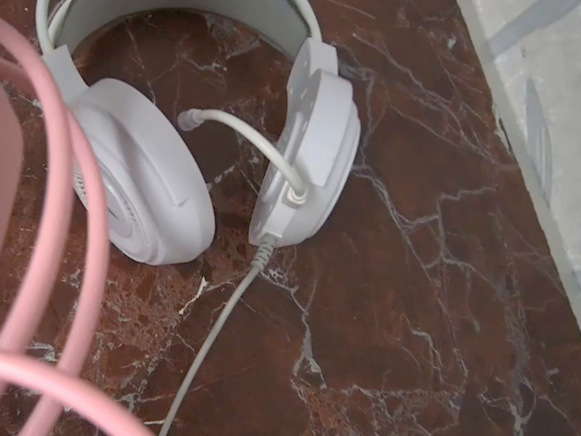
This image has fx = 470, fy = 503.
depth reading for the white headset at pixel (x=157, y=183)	201 millimetres
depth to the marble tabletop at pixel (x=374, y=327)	332 millimetres
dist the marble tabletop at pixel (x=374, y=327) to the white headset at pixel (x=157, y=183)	192 millimetres
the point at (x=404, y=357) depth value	334 millimetres
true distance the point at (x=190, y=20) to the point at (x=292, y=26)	79 millimetres
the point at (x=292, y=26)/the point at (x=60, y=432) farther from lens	The point at (x=292, y=26)
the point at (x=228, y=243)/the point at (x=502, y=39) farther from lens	The point at (x=502, y=39)
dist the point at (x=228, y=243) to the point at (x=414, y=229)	143 millimetres
